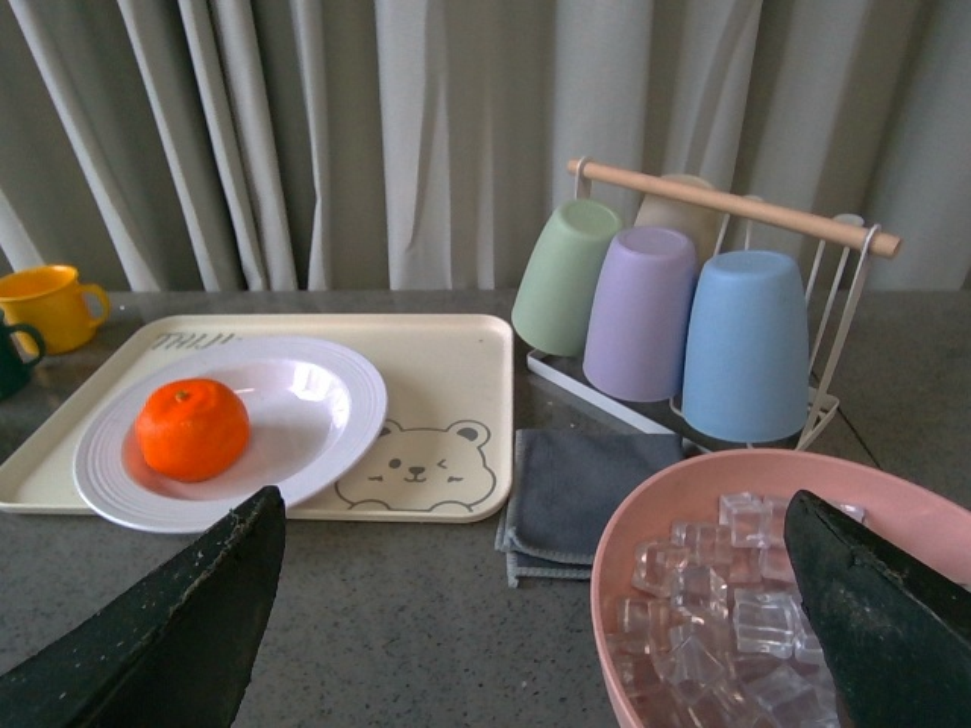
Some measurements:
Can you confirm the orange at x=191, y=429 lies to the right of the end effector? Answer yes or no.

No

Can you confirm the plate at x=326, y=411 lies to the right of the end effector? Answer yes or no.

No

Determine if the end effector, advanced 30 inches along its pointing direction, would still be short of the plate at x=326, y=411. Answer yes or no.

No

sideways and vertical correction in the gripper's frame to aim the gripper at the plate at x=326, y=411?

Left 5.3 inches; down 7.8 inches

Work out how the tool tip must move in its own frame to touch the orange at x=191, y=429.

Left 8.0 inches; down 6.5 inches; forward 9.8 inches

